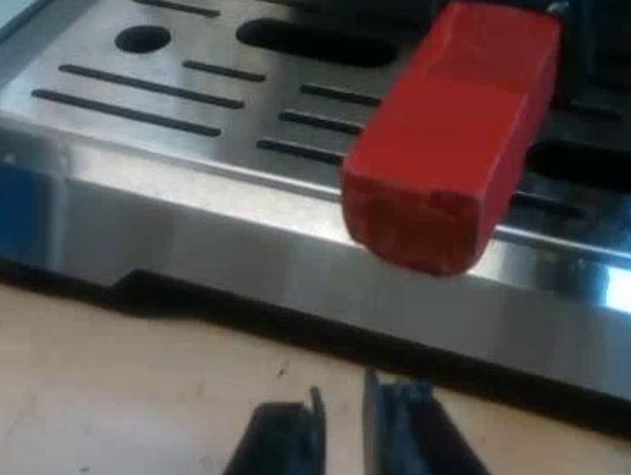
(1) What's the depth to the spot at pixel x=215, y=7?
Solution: 37.6 centimetres, roughly.
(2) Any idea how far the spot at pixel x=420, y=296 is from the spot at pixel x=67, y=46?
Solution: My estimate is 15.8 centimetres.
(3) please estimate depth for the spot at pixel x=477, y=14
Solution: 17.8 centimetres.
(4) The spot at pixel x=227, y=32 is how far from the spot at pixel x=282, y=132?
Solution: The distance is about 6.2 centimetres.
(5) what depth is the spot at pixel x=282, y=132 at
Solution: Close to 31.9 centimetres.
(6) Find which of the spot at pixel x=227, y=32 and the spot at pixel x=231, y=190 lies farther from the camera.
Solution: The spot at pixel x=227, y=32.
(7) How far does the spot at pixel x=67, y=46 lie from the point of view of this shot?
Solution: It's roughly 36.3 centimetres from the lens.
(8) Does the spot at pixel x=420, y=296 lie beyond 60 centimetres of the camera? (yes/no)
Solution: no
